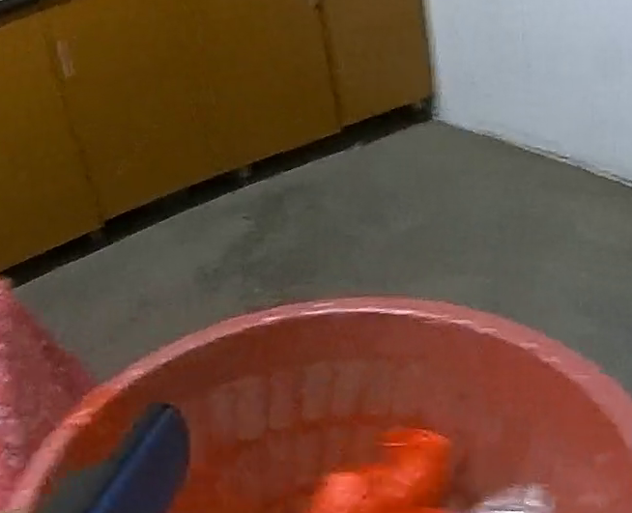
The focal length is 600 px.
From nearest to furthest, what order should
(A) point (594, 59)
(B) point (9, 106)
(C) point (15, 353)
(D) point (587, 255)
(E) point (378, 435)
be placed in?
1. (E) point (378, 435)
2. (C) point (15, 353)
3. (D) point (587, 255)
4. (A) point (594, 59)
5. (B) point (9, 106)

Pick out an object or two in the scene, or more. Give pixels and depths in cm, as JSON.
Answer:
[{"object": "crumpled orange bag", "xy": [386, 498], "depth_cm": 28.4}, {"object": "pink plastic basket", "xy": [622, 435], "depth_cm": 20.3}]

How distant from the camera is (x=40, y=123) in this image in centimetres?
144.2

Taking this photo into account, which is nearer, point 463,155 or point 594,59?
point 594,59

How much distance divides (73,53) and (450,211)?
1.064 m

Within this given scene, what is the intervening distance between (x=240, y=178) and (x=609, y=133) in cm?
109.4

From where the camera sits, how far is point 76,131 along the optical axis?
1.497m

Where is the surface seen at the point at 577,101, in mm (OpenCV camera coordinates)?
(658, -400, 1380)

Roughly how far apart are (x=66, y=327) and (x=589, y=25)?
4.739 feet

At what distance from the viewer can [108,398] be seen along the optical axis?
0.904 feet

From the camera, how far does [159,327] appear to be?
125.8 cm

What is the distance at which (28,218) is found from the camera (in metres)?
1.519

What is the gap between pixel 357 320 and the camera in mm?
312

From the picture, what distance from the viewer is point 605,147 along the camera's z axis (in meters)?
1.357

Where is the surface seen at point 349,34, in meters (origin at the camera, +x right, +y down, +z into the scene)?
(0.084, -0.672, 1.721)

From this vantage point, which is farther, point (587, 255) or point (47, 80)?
point (47, 80)

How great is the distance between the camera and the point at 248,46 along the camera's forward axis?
1.616 m

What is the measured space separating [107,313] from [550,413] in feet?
4.114
